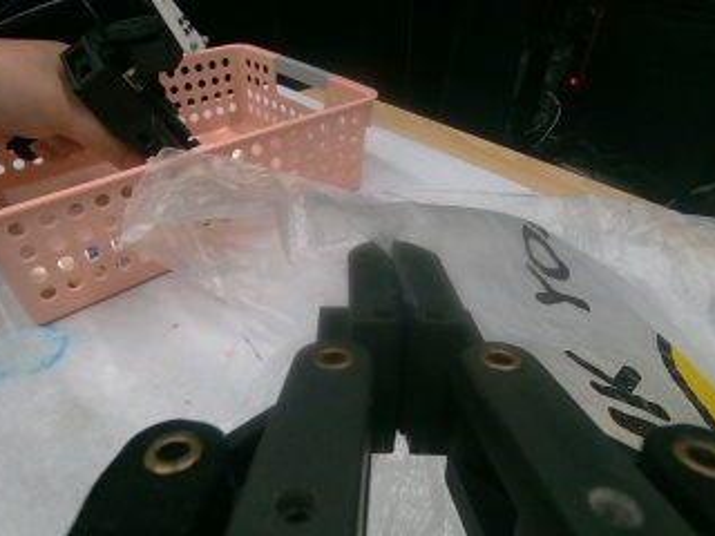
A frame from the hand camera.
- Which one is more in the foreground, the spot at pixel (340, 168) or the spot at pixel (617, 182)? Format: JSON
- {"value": "spot at pixel (340, 168)"}
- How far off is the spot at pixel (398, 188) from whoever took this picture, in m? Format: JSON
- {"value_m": 0.431}
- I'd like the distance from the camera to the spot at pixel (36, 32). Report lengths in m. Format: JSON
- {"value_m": 0.745}
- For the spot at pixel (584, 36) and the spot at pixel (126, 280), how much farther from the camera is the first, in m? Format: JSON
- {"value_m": 1.444}
